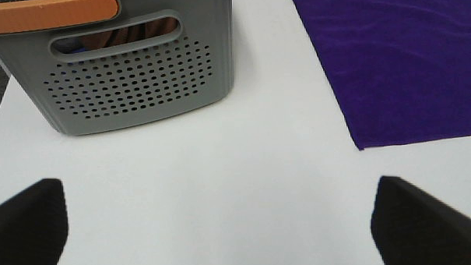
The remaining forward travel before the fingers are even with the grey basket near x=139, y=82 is 28.9 cm.
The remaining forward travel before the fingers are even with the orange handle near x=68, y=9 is 21.8 cm.
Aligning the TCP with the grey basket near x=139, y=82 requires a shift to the left.
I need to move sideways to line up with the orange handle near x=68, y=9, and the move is 11.9 cm left.
